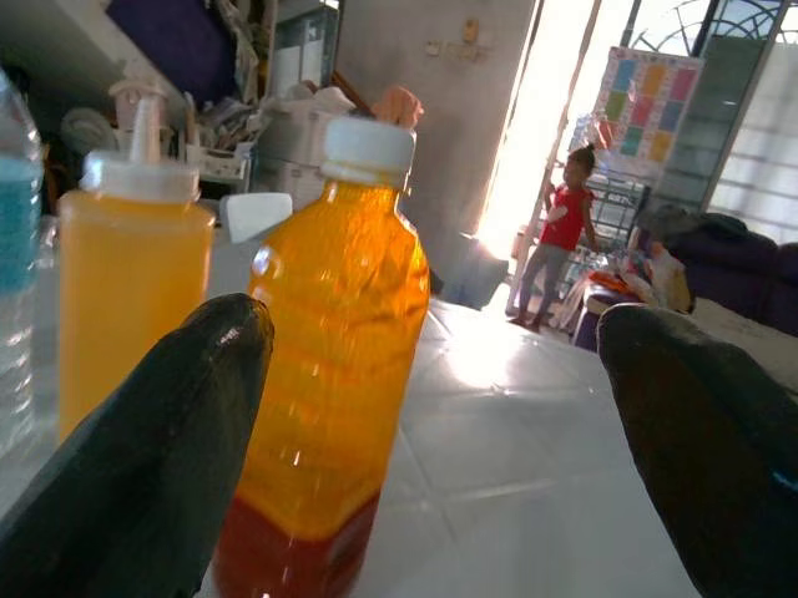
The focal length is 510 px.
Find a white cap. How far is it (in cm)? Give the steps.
Pixel: (367, 152)
Edges: (325, 146), (411, 158)
Apparent span = √((411 - 325)² + (158 - 146)²) = 87 px
Actual span ≈ 2.8 cm
Depth = focal length · actual span / apparent span = 510 · 2.8 / 87 = 16.4 cm
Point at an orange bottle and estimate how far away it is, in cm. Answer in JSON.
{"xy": [339, 274], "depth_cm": 14.8}
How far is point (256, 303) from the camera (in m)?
0.097
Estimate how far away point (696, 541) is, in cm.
7.2
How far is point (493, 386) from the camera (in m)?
0.457
